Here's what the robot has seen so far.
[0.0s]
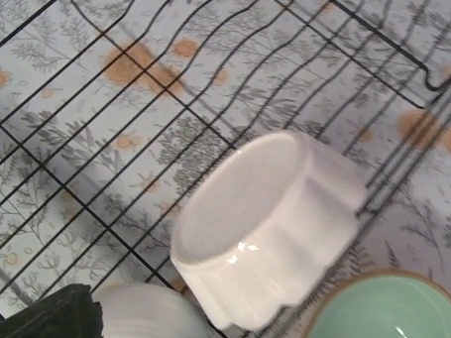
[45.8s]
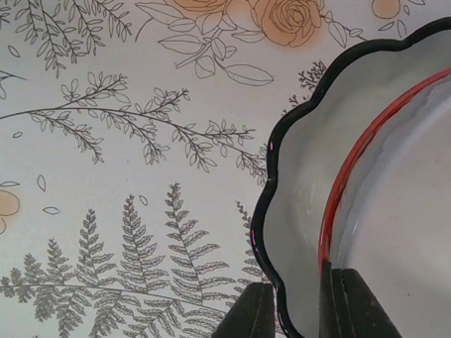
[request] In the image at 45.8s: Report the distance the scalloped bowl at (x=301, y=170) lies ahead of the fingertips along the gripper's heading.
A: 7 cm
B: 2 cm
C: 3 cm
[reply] A
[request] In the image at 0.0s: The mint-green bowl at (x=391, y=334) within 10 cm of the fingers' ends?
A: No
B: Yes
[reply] A
